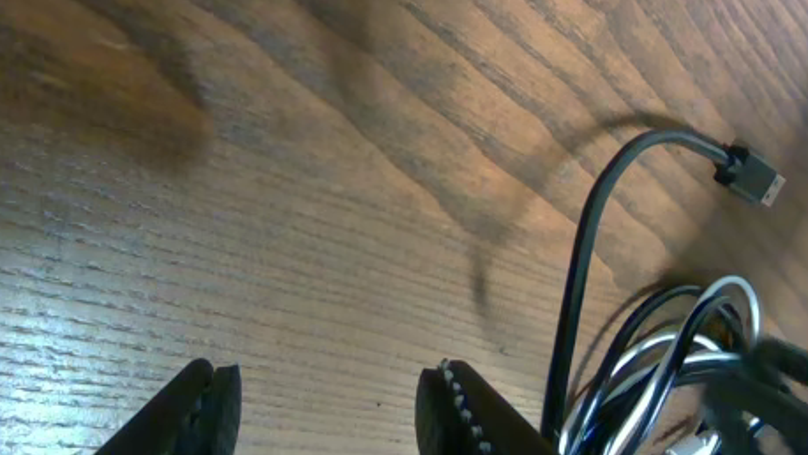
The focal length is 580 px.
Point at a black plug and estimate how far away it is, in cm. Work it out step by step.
Pixel: (747, 175)
Opposite edges: (738, 194), (760, 156)
Span in the image = sqrt((760 - 738)^2 + (194 - 156)^2) = 44 px
True span ≈ 1.6 cm
Distance = focal length * true span / span in the image = 580 * 1.6 / 44 = 21.1 cm
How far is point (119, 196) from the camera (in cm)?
11.5
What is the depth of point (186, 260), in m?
0.127
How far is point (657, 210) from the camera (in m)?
0.203
